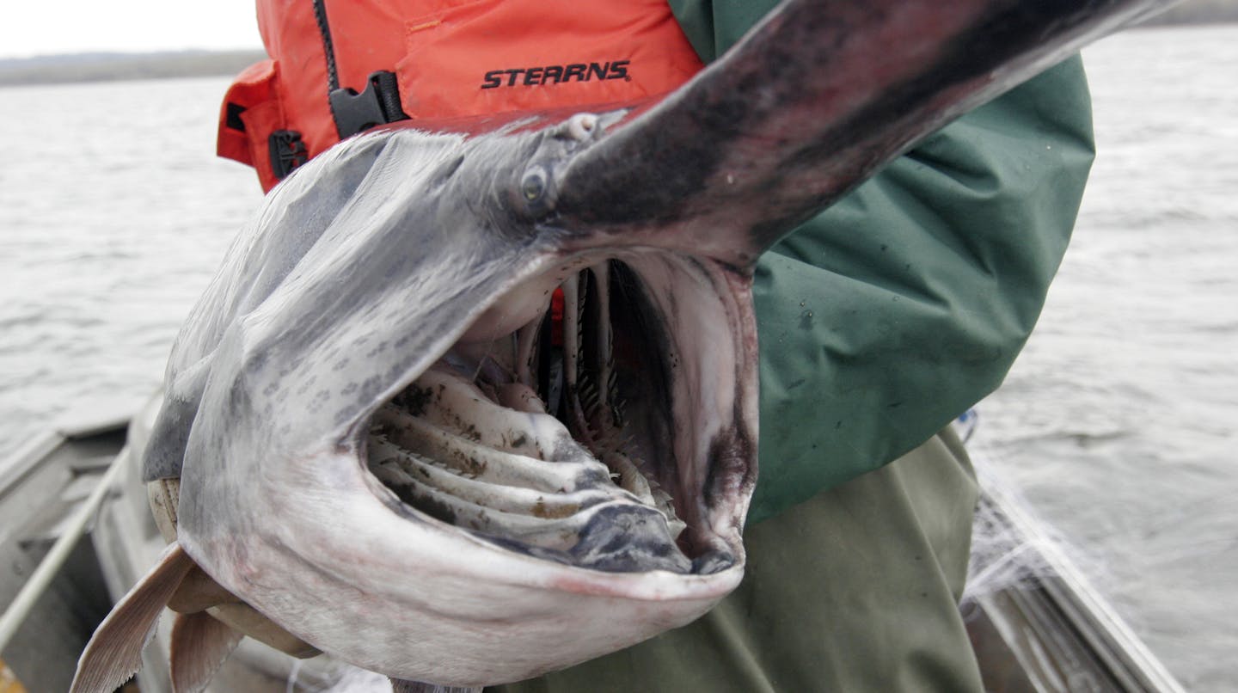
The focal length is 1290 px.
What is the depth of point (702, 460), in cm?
58.4
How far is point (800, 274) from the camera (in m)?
0.722
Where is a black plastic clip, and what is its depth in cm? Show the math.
Position in the image: (366, 104)
Edge pixels: (335, 119), (399, 89)
Span in the image = √((399 - 335)² + (119 - 89)²) = 71 px
True span ≈ 4.5 cm
Depth = focal length · true span / span in the image = 1290 · 4.5 / 71 = 81.8 cm
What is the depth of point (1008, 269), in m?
0.741
